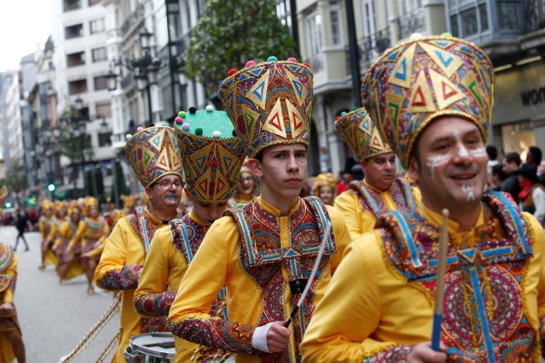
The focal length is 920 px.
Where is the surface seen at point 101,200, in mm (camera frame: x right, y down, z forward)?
(-7583, 861, 40719)

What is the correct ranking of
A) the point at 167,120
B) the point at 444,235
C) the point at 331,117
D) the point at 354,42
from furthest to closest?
the point at 167,120
the point at 331,117
the point at 354,42
the point at 444,235

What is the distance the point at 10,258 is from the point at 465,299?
658cm

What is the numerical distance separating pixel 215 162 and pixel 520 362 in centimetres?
294

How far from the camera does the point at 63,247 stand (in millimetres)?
22797

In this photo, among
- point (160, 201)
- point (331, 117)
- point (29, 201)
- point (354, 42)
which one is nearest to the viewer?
point (160, 201)

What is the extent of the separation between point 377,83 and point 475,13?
56.3ft

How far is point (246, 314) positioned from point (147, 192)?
3305mm

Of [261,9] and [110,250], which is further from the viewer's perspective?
[261,9]

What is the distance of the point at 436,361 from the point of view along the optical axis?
271cm

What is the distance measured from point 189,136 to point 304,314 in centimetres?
176

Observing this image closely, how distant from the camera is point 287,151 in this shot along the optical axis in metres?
4.29

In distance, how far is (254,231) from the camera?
4.28 meters

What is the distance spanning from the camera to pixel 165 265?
581 cm

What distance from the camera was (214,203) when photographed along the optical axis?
5.70 m

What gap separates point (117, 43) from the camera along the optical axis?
66438 millimetres

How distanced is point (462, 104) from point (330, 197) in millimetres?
9128

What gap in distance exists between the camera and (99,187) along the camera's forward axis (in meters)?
41.6

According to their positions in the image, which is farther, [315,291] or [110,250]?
[110,250]

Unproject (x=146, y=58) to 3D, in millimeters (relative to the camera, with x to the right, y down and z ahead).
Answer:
(-3108, -3042, 22688)

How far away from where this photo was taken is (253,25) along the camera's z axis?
71.7 feet

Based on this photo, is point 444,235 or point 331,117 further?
point 331,117

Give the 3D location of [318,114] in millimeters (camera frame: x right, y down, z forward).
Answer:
(1433, -2104, 28938)
